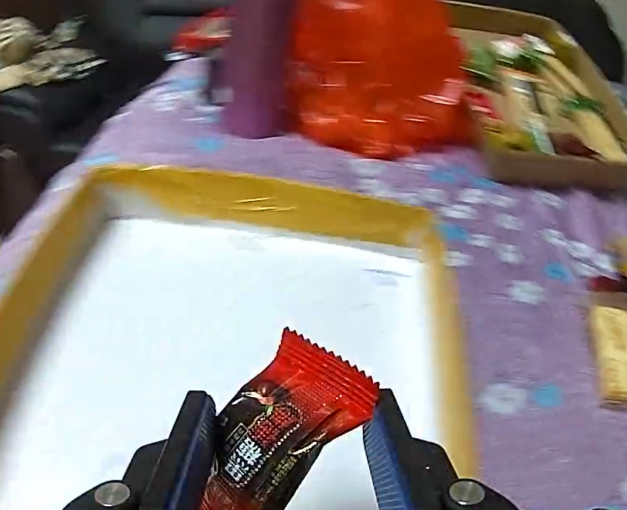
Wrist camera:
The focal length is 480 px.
[request] Looking at this photo, what's the depth of the red-and-black snack packet at [285, 438]?
[reply] The red-and-black snack packet at [285, 438] sits 4.3 inches from the camera.
[request] What's the depth of the yellow-rimmed box at [235, 195] in this frame?
[reply] Measured from the camera, the yellow-rimmed box at [235, 195] is 11.8 inches away.
[request] Give me the range from the camera to point [337, 43].
[reply] In this image, the depth of point [337, 43] is roughly 15.6 inches.
[request] What's the depth to point [161, 217]?
[reply] Looking through the camera, point [161, 217] is about 12.1 inches away.
[request] Quick one: point [164, 21] nearer the lens than point [466, 113]?
[reply] no
[request] Compute the depth of point [482, 375] in camera coordinates.
[reply] The depth of point [482, 375] is 10.1 inches.
